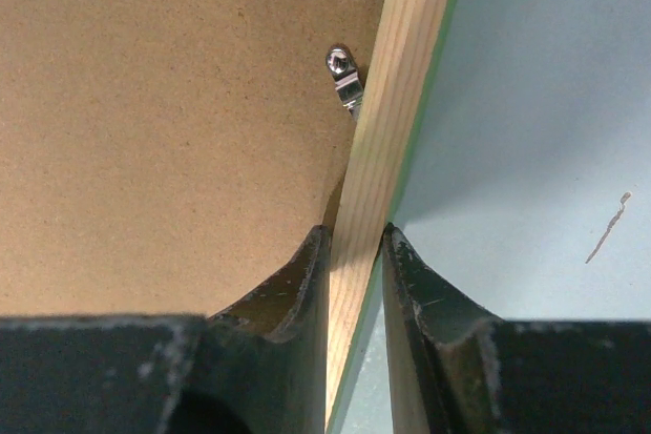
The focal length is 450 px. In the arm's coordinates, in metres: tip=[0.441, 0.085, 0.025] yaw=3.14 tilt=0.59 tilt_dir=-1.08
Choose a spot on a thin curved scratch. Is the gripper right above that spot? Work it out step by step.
Thin curved scratch: at (626, 194)
Going straight down, the gripper lands at: (364, 229)
Error right in the picture ≈ 0.077 m
Error up in the picture ≈ 0.021 m
Picture right, in the arm's axes = (cos(yaw), sin(yaw)) = (cos(3.14), sin(3.14)) = (-1.000, 0.002)
Picture up, in the arm's axes = (-sin(yaw), cos(yaw)) = (-0.002, -1.000)
Move = error right · picture right + error up · picture up = 0.077 · (-1.000, 0.002) + 0.021 · (-0.002, -1.000) = (-0.077, -0.021) m
Target = tip + move = (0.441, 0.085) + (-0.077, -0.021) = (0.364, 0.064) m
Distance to move = √((-0.077)² + (-0.021)²) = 0.080 m
Lined up (within 0.02 m)? 0.080 ≥ 0.02, so no
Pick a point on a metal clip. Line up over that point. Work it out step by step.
Metal clip: at (338, 60)
Going straight down, the gripper lands at: (364, 229)
Error right in the picture ≈ -0.006 m
Error up in the picture ≈ 0.057 m
Picture right, in the arm's axes = (cos(yaw), sin(yaw)) = (cos(3.14), sin(3.14)) = (-1.000, 0.002)
Picture up, in the arm's axes = (-sin(yaw), cos(yaw)) = (-0.002, -1.000)
Move = error right · picture right + error up · picture up = -0.006 · (-1.000, 0.002) + 0.057 · (-0.002, -1.000) = (0.006, -0.057) m
Target = tip + move = (0.441, 0.085) + (0.006, -0.057) = (0.447, 0.028) m
Distance to move = √(0.006² + (-0.057)²) = 0.057 m
Lined up before moving (within 0.02 m)? 0.057 ≥ 0.02, so no
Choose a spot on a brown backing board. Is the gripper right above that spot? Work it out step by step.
Brown backing board: at (131, 124)
Going straight down, the gripper lands at: (364, 229)
Error right in the picture ≈ -0.085 m
Error up in the picture ≈ 0.033 m
Picture right, in the arm's axes = (cos(yaw), sin(yaw)) = (cos(3.14), sin(3.14)) = (-1.000, 0.002)
Picture up, in the arm's axes = (-sin(yaw), cos(yaw)) = (-0.002, -1.000)
Move = error right · picture right + error up · picture up = -0.085 · (-1.000, 0.002) + 0.033 · (-0.002, -1.000) = (0.085, -0.033) m
Target = tip + move = (0.441, 0.085) + (0.085, -0.033) = (0.526, 0.052) m
Distance to move = √(0.085² + (-0.033)²) = 0.091 m
Lined up (within 0.02 m)? 0.091 ≥ 0.02, so no
